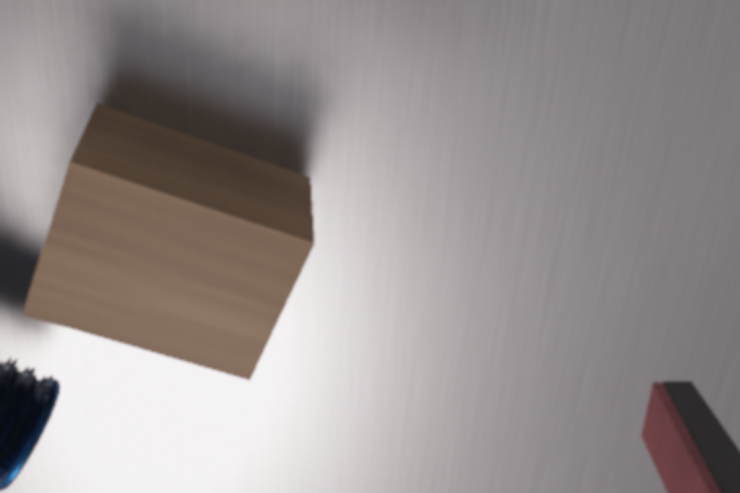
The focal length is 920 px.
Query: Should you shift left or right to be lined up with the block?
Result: left
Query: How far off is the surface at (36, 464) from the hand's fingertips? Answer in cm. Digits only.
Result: 12.9
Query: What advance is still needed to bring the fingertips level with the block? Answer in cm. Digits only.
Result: 5.2
